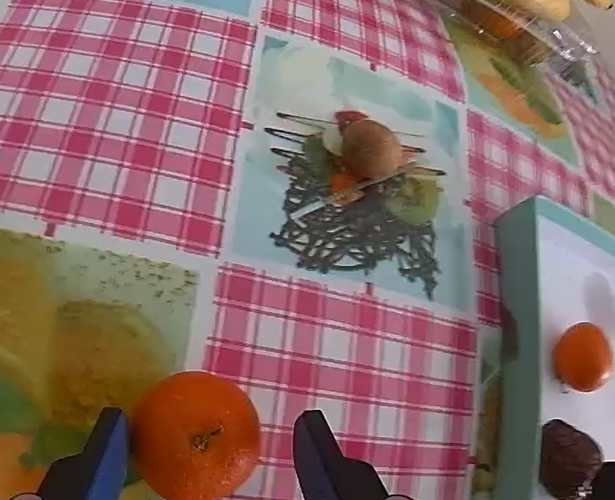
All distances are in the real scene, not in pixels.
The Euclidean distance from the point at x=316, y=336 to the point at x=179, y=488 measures eight centimetres.
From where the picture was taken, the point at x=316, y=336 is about seventeen centimetres away.
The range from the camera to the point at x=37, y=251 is thirteen centimetres.
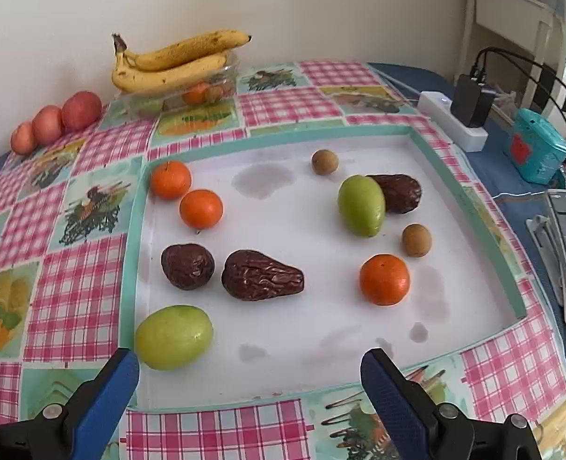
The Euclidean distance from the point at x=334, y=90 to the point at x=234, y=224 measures thirty centimetres.
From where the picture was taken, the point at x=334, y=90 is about forty-one centimetres away.
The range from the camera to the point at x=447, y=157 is thirty centimetres.
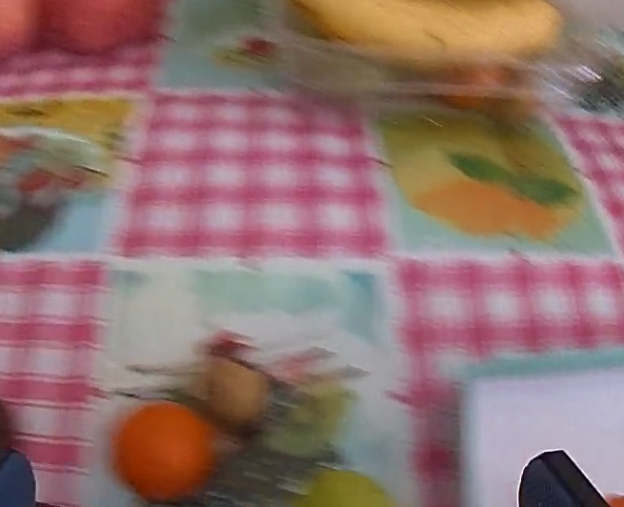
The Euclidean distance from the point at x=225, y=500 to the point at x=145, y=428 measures four centimetres.
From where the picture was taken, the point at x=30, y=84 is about thirty-two centimetres away.
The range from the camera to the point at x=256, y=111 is thirty-one centimetres.
